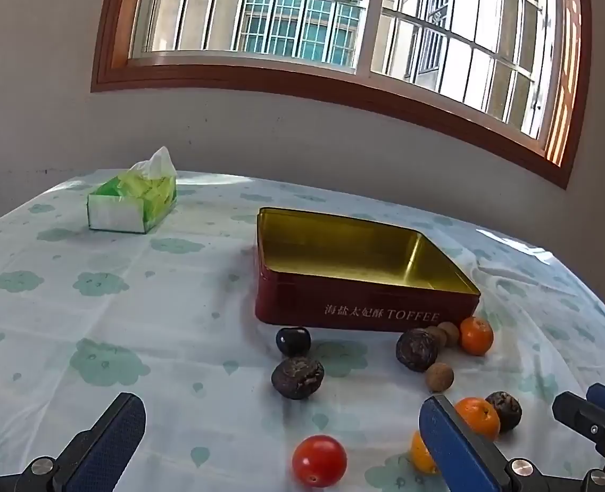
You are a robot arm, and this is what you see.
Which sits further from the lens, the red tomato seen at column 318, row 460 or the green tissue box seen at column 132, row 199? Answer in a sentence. Between the red tomato seen at column 318, row 460 and the green tissue box seen at column 132, row 199, the one that lies farther from the camera is the green tissue box.
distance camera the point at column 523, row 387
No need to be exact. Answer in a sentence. Relative to the camera, the point at column 523, row 387 sits at a depth of 25 cm.
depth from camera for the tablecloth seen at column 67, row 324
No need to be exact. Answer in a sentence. In this image, the depth of the tablecloth seen at column 67, row 324 is roughly 22 cm.
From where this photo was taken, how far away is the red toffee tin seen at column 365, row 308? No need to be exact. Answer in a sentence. The z-distance from the camera to the red toffee tin seen at column 365, row 308 is 29 cm.
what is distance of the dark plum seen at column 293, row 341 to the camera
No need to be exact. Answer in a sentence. The camera's distance to the dark plum seen at column 293, row 341 comes out to 24 cm.
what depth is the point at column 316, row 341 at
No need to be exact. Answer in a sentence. From the lens, the point at column 316, row 341 is about 27 cm away.
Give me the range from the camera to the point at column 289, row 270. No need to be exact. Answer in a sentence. The camera depth at the point at column 289, row 270 is 38 cm.
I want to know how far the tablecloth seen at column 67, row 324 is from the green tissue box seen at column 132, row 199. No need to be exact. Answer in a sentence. As the crow flies, the tablecloth seen at column 67, row 324 to the green tissue box seen at column 132, row 199 is 21 cm.
